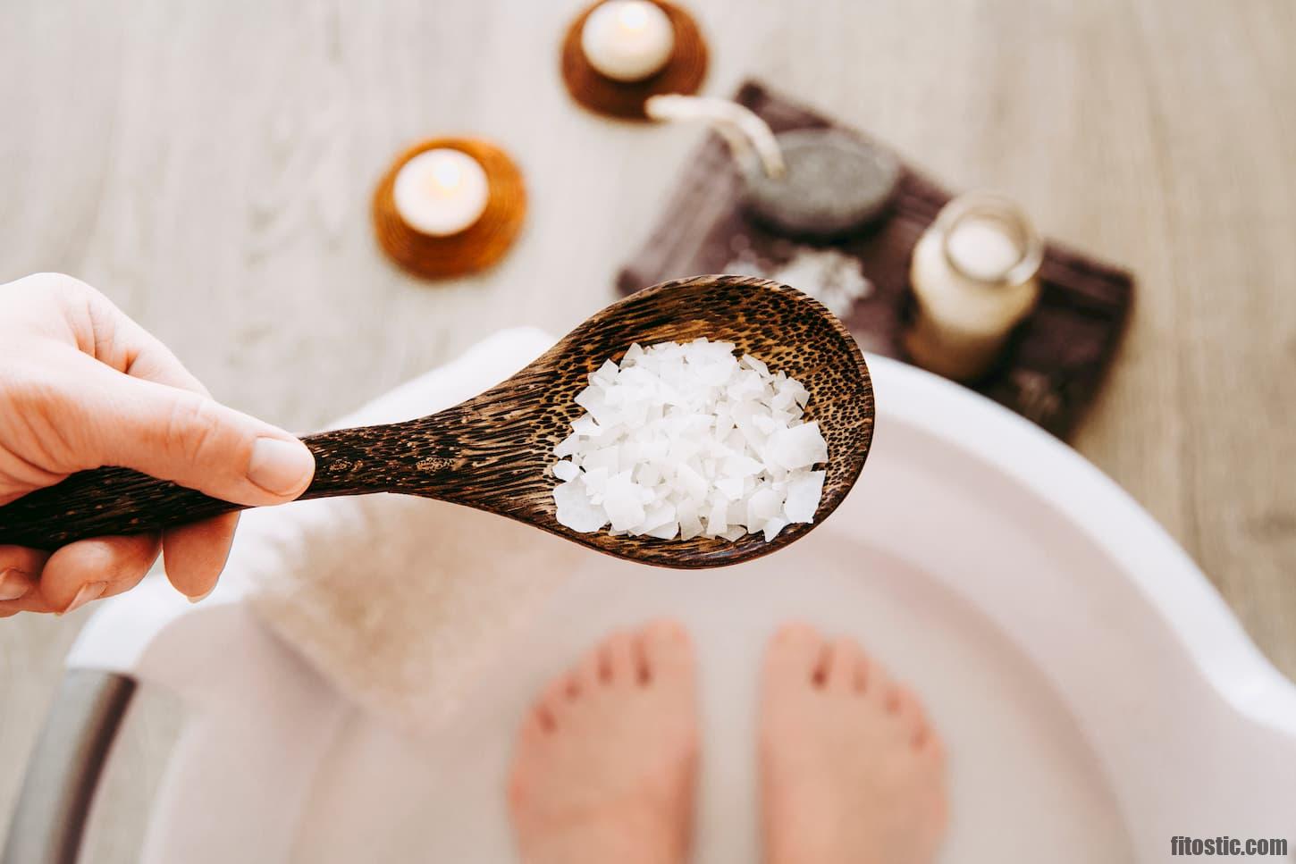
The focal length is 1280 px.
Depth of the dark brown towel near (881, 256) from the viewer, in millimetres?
It's about 713 millimetres away.
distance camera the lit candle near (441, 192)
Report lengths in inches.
28.3 inches from the camera.
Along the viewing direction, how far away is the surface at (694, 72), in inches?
The surface at (694, 72) sits about 30.1 inches away.
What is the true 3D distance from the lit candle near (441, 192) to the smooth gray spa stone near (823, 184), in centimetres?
Somewhere around 21.4 centimetres.
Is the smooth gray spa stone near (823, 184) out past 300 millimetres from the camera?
Yep.
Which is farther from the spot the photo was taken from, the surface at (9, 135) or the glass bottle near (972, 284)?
My answer is the surface at (9, 135).
